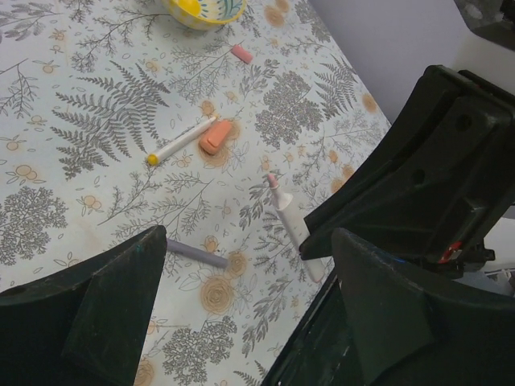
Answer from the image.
> When listing objects in order starting from the image's left edge, does the yellow cap located at [153, 161] come after or before the gripper?
Before.
> Pick the item nearer the photo's right edge: the white-pink pen located at [288, 212] or the yellow cap located at [153, 161]?
The white-pink pen.
